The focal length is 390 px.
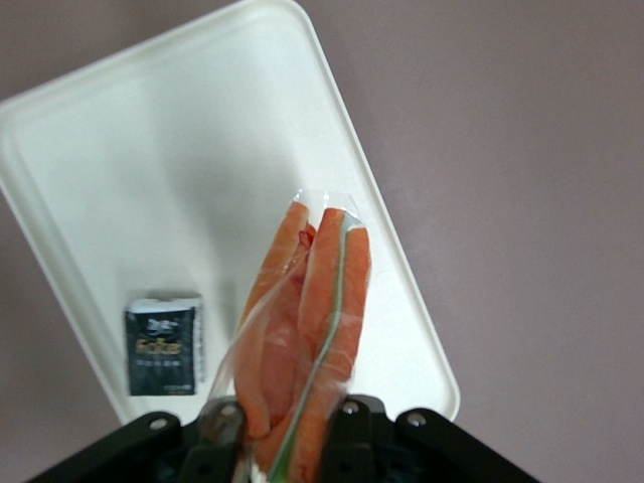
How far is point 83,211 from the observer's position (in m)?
0.308

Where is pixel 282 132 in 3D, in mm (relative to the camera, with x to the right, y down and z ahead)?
(-35, -87, 307)

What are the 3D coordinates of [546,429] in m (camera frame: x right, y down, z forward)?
(0.198, 0.169, 0.345)

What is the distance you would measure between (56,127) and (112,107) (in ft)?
0.153

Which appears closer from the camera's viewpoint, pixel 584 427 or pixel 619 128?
pixel 619 128

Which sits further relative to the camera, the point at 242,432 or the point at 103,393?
the point at 103,393

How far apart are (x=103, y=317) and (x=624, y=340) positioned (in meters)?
0.449

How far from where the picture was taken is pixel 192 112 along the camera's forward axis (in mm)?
303

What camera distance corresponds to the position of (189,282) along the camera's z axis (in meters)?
0.317

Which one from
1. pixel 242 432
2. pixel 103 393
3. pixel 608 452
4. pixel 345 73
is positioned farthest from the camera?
pixel 608 452

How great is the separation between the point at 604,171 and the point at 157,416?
14.51 inches

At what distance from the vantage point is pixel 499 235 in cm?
32.4

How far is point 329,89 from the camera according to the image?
30.5 cm

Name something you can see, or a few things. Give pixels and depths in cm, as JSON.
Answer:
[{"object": "sandwich", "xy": [303, 333], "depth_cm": 12.8}, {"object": "tray", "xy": [152, 181], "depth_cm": 30.7}]

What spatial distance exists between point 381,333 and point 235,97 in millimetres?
226

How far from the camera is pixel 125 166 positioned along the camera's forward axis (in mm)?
306

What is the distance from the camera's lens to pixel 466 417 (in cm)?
34.1

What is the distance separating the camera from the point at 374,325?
1.073 ft
